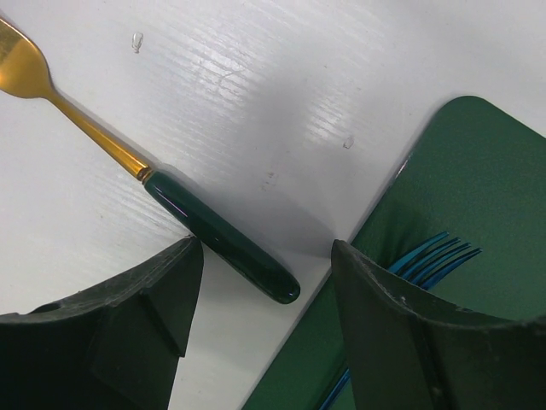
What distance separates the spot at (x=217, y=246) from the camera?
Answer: 140 millimetres
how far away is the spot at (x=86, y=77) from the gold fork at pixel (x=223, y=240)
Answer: 83 millimetres
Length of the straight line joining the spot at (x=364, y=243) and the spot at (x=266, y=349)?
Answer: 71 millimetres
